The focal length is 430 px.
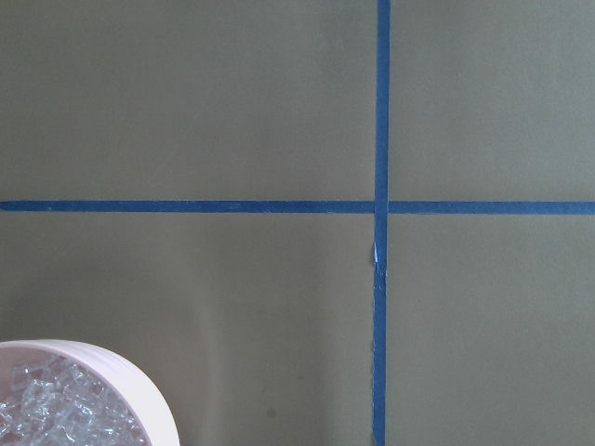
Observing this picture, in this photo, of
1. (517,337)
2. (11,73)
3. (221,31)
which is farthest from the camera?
(11,73)

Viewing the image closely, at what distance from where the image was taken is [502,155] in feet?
1.099

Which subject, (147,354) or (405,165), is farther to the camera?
(147,354)

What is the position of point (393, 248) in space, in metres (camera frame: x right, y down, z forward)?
(0.076, 0.022, 0.344)

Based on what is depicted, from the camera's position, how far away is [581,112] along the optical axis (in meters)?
0.328

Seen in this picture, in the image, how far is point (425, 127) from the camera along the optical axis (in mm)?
343

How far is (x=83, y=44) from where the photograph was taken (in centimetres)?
38.3

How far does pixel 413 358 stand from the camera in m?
0.340

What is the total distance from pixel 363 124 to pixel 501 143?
0.356ft

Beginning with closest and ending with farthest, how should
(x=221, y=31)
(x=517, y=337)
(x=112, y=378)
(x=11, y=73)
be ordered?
(x=112, y=378), (x=517, y=337), (x=221, y=31), (x=11, y=73)

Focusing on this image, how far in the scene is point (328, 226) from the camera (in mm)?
351

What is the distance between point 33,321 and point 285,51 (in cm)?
32.3

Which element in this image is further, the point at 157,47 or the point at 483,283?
the point at 157,47

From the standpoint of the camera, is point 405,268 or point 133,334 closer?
point 405,268

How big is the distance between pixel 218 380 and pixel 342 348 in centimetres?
10.8

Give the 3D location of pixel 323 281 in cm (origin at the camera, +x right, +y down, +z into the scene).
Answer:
(2.0, 4.9, 35.1)

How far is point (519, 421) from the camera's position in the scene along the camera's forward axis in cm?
32.9

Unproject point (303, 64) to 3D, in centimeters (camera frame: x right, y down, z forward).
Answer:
(0.4, -13.0, 35.6)

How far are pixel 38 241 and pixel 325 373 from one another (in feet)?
0.913

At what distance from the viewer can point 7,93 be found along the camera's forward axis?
39.1 cm

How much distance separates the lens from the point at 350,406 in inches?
13.60

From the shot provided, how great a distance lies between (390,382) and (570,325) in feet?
0.471

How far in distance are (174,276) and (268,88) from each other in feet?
0.583
